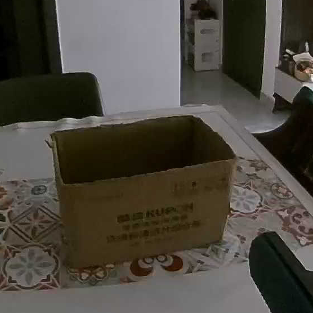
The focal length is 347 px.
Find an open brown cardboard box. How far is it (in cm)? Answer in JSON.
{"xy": [143, 198], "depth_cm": 41.6}
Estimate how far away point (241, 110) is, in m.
2.763
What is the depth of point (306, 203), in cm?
53.9
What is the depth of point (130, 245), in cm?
45.1
